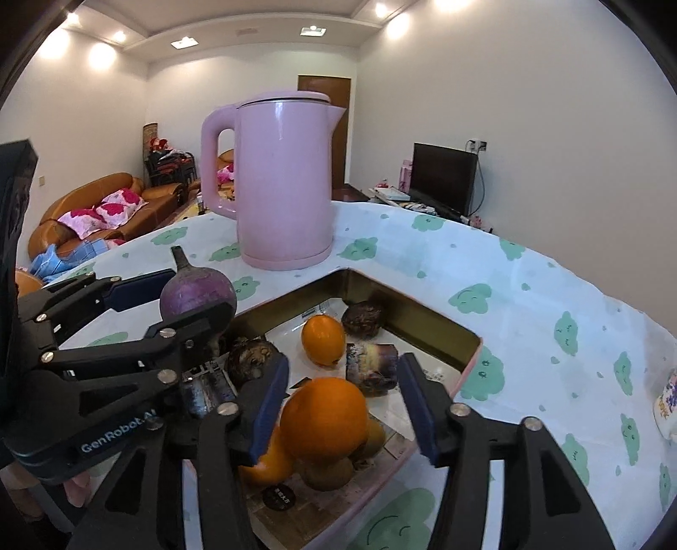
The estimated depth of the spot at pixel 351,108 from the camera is 3.50 m.
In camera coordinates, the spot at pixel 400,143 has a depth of 2.36 m.
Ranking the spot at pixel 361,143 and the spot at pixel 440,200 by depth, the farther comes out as the spot at pixel 361,143.
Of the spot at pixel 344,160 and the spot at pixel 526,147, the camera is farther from the spot at pixel 344,160.
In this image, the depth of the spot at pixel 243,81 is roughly 2.84 m.
